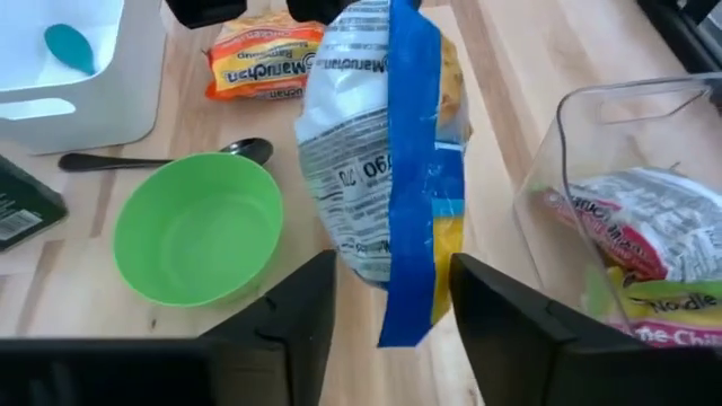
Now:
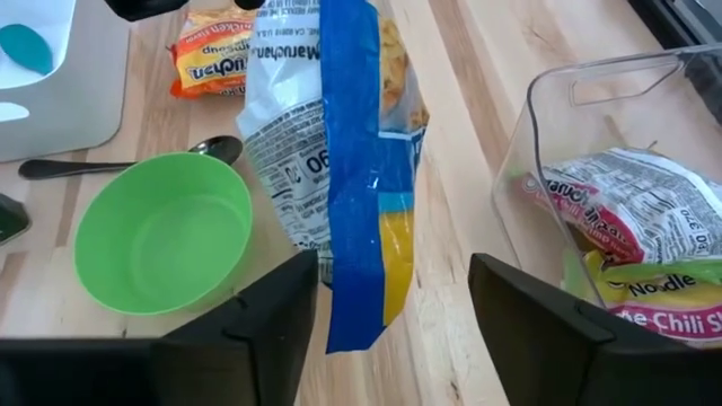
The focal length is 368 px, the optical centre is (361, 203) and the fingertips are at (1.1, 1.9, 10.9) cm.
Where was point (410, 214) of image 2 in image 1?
[459, 220]
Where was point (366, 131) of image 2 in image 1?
[425, 140]
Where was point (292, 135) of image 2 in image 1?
[352, 141]
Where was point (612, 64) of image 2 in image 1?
[638, 86]
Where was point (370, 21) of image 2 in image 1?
[434, 41]
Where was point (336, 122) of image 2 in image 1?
[399, 130]
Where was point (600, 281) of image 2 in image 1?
[623, 297]
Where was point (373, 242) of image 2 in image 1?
[427, 243]
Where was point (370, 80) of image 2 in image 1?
[432, 94]
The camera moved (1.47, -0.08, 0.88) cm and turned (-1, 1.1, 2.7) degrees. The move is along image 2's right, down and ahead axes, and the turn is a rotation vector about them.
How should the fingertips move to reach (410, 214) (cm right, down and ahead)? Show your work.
Same point in image 1: (459, 220)
Lens distortion: small
With the camera's turn undone = (459, 220) rotated by (1, -1.1, -2.7) degrees = (452, 209)
Shift in x = 452 - 410 = 42 px
Pixels from centre = 452 - 361 = 91 px
Depth = (focal length · move right - pixels from centre · move ahead) / shift = (368 · 1.47 - 91 · 0.88) / 42 = (540.96 - 80.08) / 42 = 460.88 / 42 = 11.0 cm
Right of the camera = (x - centre x) · depth / focal length = (410 - 361) · 11.0 / 368 = 1.5 cm
Down from the camera = (y - centre y) · depth / focal length = (214 - 203) · 11.0 / 368 = 0.3 cm
From the fingertips = (right, down, depth) - fingertips = (1.5, 0.3, 11.0) - (1.1, 1.9, 10.9) = (0.4, -1.6, 0.1) cm
Would closing now pinch that exact spot? maybe
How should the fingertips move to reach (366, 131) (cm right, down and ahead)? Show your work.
Same point in image 1: (425, 140)
Lens distortion: small
With the camera's turn undone = (425, 140) rotated by (1, -1.1, -2.7) degrees = (415, 131)
Shift in x = 415 - 366 = 49 px
Pixels from centre = 415 - 361 = 54 px
Depth = (focal length · move right - pixels from centre · move ahead) / shift = (368 · 1.47 - 54 · 0.88) / 49 = (540.96 - 47.52) / 49 = 493.44 / 49 = 10.1 cm
Right of the camera = (x - centre x) · depth / focal length = (366 - 361) · 10.1 / 368 = 0.1 cm
Down from the camera = (y - centre y) · depth / focal length = (131 - 203) · 10.1 / 368 = -2.0 cm
From the fingertips = (right, down, depth) - fingertips = (0.1, -2.0, 10.1) - (1.1, 1.9, 10.9) = (-1.0, -3.9, -0.8) cm
Would closing now pinch that exact spot? no
